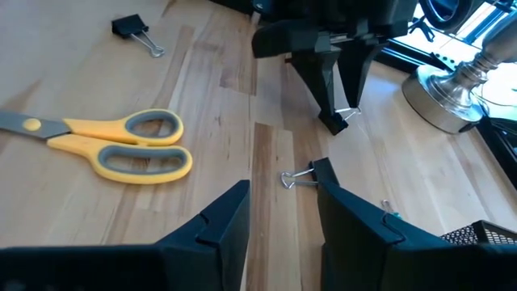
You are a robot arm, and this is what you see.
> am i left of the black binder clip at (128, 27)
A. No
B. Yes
A
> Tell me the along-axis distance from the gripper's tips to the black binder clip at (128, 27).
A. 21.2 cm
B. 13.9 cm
A
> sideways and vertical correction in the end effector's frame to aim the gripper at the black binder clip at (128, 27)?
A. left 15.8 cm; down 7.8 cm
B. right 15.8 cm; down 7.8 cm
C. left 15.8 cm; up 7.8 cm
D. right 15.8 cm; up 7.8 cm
C
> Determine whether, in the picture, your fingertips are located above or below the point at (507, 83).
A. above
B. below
B
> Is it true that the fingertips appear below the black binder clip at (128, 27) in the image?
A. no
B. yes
B
